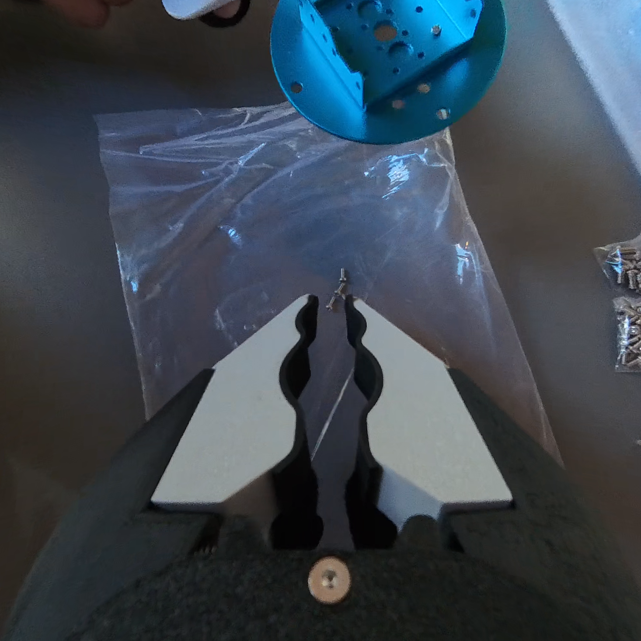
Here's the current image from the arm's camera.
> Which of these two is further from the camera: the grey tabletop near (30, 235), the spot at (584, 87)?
spot at (584, 87)
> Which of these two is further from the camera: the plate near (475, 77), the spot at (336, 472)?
spot at (336, 472)
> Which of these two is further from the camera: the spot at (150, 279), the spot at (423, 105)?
spot at (150, 279)
